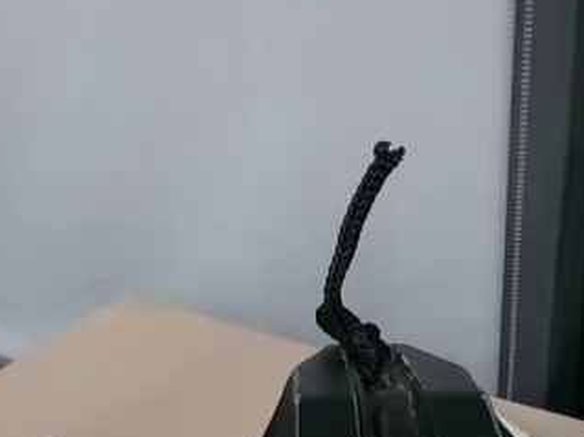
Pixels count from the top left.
Input: Find the depth of the surface at x=311, y=410. Tell me briefly.
Output: Measured from the camera, the surface at x=311, y=410 is 7.1 cm away.
Input: Find the depth of the surface at x=539, y=325. Tell me briefly.
Output: Measured from the camera, the surface at x=539, y=325 is 68.3 cm away.
Input: Find the depth of the surface at x=373, y=366. Tell me briefly.
Output: Measured from the camera, the surface at x=373, y=366 is 8.4 cm away.
